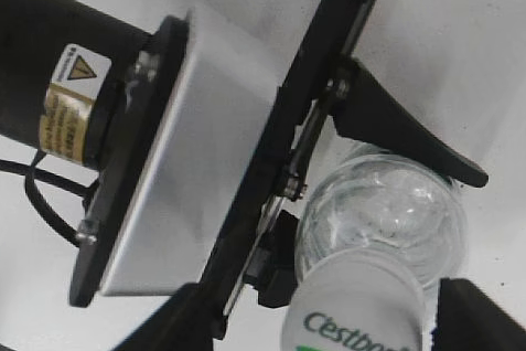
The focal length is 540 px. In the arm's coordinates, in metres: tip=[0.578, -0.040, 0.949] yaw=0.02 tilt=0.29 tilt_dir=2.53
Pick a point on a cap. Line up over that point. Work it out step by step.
Cap: pixel (352, 344)
Going straight down, the gripper lands at: (325, 321)
Offset right in the picture: about 0.007 m
Offset up in the picture: about -0.003 m
Picture right, in the arm's axes = (cos(yaw), sin(yaw)) = (cos(0.02), sin(0.02)) = (1.000, 0.020)
Picture up, in the arm's axes = (-sin(yaw), cos(yaw)) = (-0.020, 1.000)
Move = offset right * picture right + offset up * picture up = 0.007 * (1.000, 0.020) + (-0.003) * (-0.020, 1.000) = (0.007, -0.003) m
Goal = tip + move = (0.578, -0.040) + (0.007, -0.003) = (0.585, -0.043) m
Distance to move = sqrt(0.007^2 + (-0.003)^2) = 0.008 m
Lined up before moving (within 0.02 m)? 0.008 < 0.02, so yes
